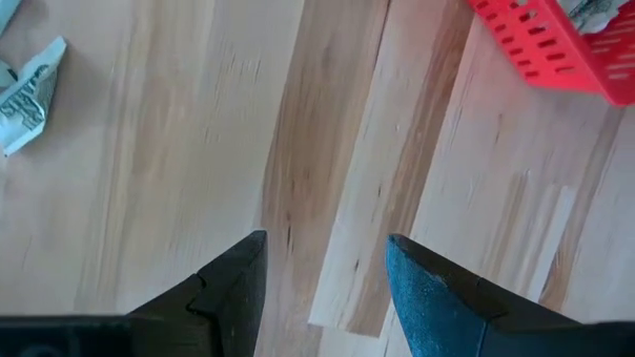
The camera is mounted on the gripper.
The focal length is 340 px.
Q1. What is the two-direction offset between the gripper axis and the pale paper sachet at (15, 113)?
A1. The gripper should go 15.7 centimetres left and 3.4 centimetres up.

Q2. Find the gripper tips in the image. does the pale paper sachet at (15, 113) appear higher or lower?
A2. The pale paper sachet at (15, 113) is higher in the image.

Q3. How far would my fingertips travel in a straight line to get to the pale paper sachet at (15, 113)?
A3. Around 17.9 centimetres, I'd say.

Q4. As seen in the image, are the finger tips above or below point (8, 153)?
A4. In the image, the finger tips are below point (8, 153).

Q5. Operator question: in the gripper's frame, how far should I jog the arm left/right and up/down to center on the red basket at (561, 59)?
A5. Aligning the claw with the red basket at (561, 59) in gripper coordinates takes 9.9 centimetres right and 6.0 centimetres up.

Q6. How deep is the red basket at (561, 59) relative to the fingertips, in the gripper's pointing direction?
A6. 5.6 centimetres in the pointing direction.

